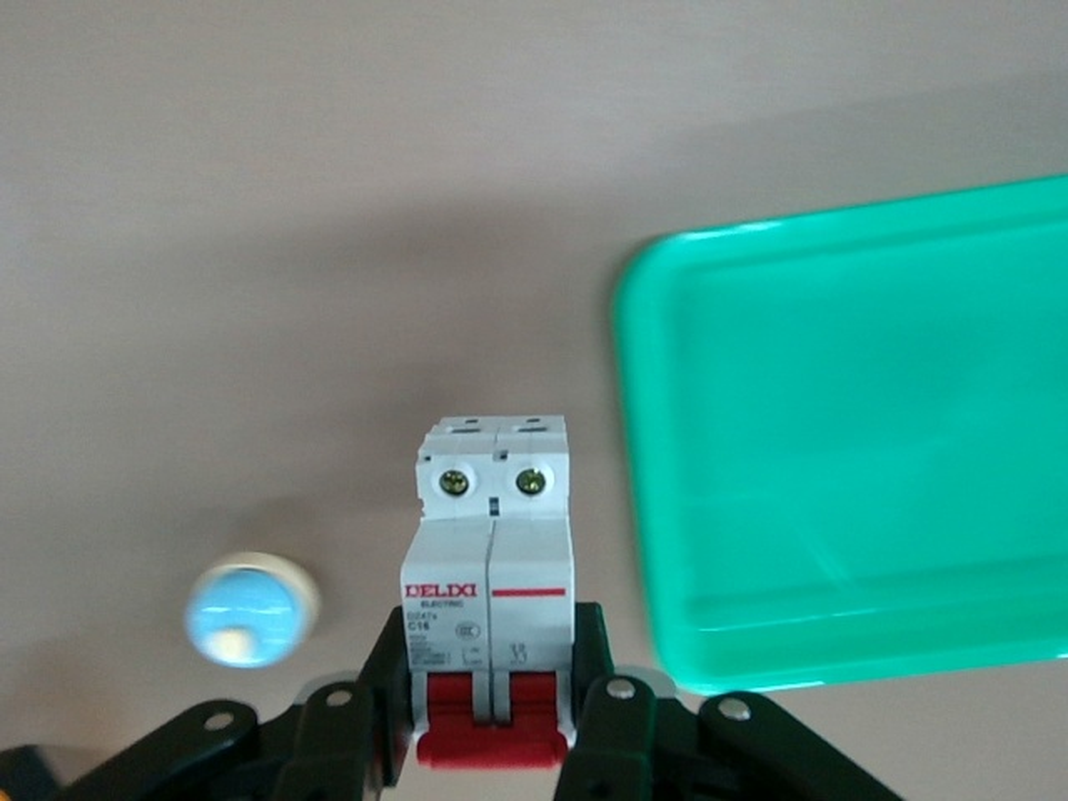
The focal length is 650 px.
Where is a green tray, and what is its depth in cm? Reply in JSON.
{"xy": [843, 379], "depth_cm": 33.5}
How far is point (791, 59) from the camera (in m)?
0.28
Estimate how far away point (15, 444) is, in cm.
34.9
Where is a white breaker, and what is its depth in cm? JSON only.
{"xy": [488, 574], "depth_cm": 13.4}
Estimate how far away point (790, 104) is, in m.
0.29
